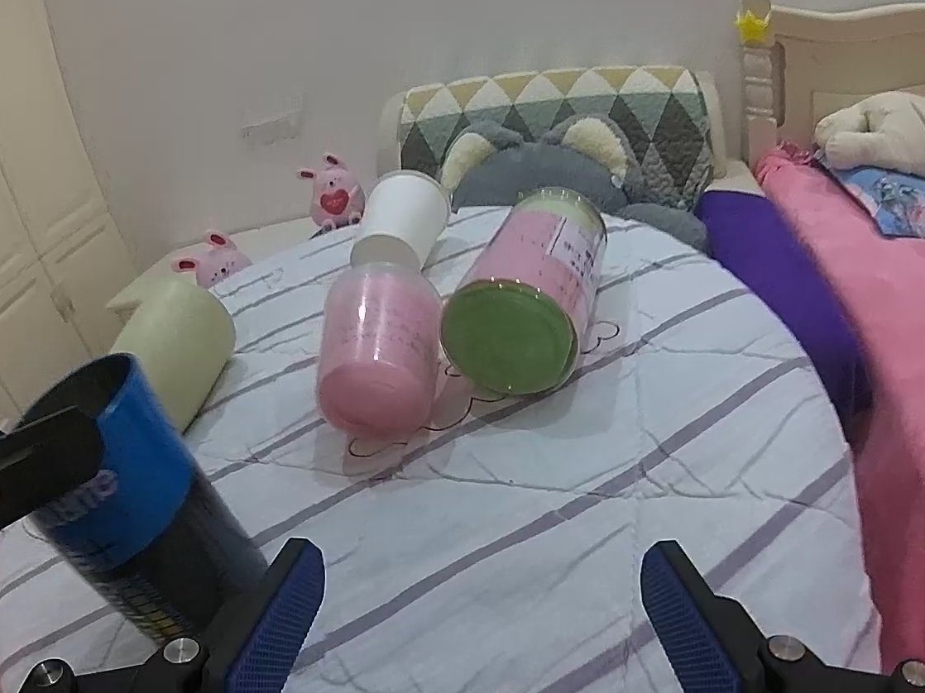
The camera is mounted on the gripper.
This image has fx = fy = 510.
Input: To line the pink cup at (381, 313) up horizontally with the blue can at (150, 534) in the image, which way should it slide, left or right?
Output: Left.
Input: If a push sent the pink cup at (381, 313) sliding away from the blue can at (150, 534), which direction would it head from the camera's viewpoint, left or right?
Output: Right.
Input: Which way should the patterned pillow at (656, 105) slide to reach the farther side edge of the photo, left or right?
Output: Left.
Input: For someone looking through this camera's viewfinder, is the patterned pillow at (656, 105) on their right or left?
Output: Right.
